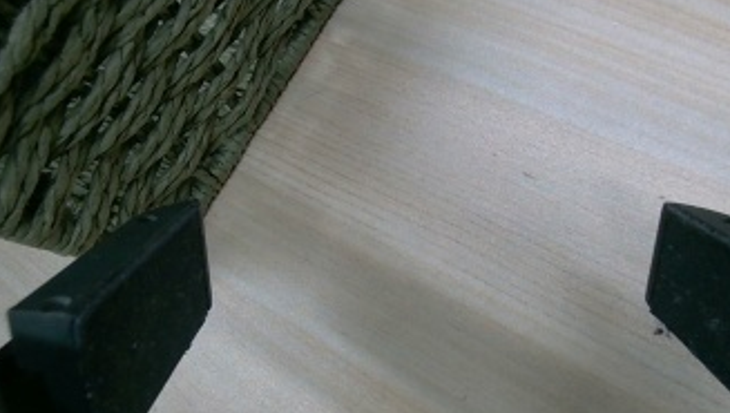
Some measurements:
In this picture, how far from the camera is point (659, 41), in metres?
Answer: 0.128 m
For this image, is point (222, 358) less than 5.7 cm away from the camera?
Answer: no
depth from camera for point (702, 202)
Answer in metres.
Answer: 0.116 m
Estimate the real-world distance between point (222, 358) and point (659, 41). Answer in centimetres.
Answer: 14.9 cm
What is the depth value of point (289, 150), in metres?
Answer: 0.147 m
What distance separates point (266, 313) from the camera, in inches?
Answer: 5.4 in
